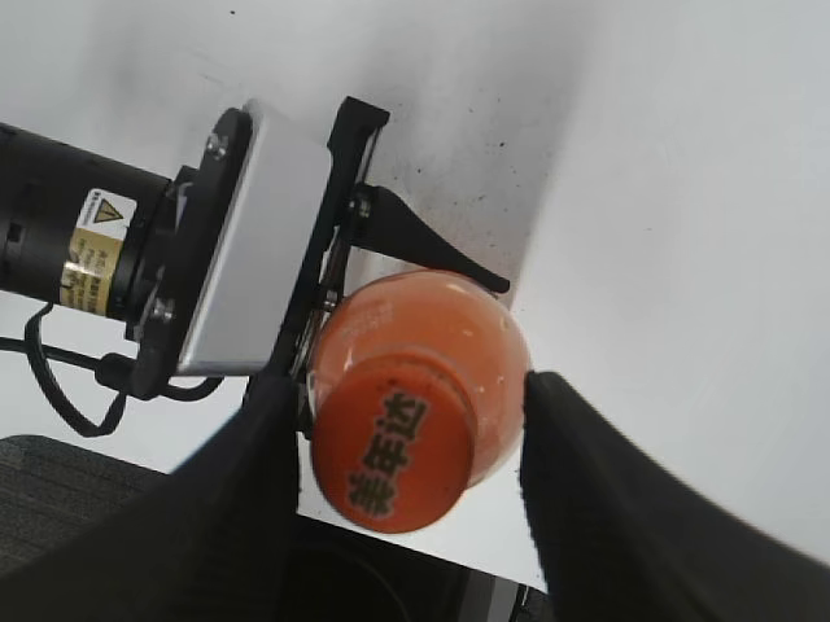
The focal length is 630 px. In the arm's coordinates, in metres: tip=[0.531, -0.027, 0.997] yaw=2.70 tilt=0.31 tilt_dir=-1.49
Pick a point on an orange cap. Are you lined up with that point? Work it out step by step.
Orange cap: at (381, 491)
Going straight down, the gripper lands at: (466, 276)
Gap right in the picture ≈ -0.005 m
Gap up in the picture ≈ -0.012 m
Picture right, in the arm's axes = (cos(yaw), sin(yaw)) = (cos(2.70), sin(2.70)) = (-0.904, 0.427)
Picture up, in the arm's axes = (-sin(yaw), cos(yaw)) = (-0.427, -0.904)
Move = gap right × picture right + gap up × picture up = -0.005 × (-0.904, 0.427) + (-0.012) × (-0.427, -0.904) = (0.010, 0.009) m
Goal = tip + move = (0.531, -0.027) + (0.010, 0.009) = (0.541, -0.018) m
Distance to move = √(0.010² + 0.009²) = 0.013 m
Lined up (within 0.02 m)? 0.013 < 0.02, so yes
